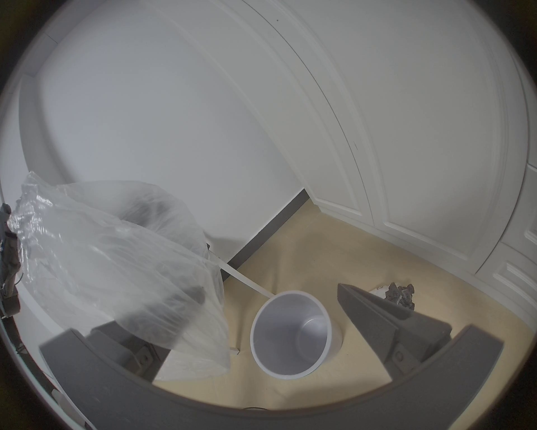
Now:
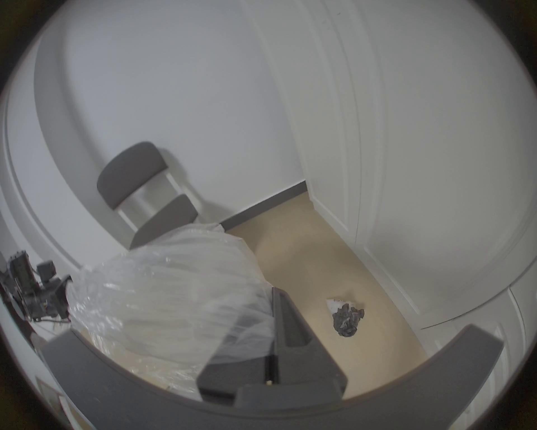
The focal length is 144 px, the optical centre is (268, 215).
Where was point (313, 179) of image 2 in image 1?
[311, 182]
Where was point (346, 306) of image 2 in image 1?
[392, 285]
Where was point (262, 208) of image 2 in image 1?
[272, 229]
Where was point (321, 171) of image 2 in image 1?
[315, 169]
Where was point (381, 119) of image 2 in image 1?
[346, 91]
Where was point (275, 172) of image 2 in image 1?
[272, 190]
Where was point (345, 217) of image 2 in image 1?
[354, 202]
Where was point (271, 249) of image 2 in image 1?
[293, 264]
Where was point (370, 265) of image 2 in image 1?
[397, 239]
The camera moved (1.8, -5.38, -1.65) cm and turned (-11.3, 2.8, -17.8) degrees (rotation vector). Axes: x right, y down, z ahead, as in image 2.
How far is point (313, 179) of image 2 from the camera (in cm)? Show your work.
Same point in image 1: (311, 182)
Lens distortion: small
Without the rotation = (311, 182) rotated by (11.3, -2.8, 17.8) degrees = (319, 166)
Disparity in y = 166 - 179 = -13 px
Pixels from centre = 166 - 215 = -49 px
Depth = (focal length * move down - pixels from centre * move ahead) / disparity = (144 * (-5.38) - (-49) * (-1.65)) / (-13) = (-774.72 - 80.85) / (-13) = -855.57 / (-13) = 65.8 cm
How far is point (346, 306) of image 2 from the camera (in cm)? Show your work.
Same point in image 1: (392, 285)
Lens distortion: too large to triangulate
Depth by eye ~ 34.4 cm
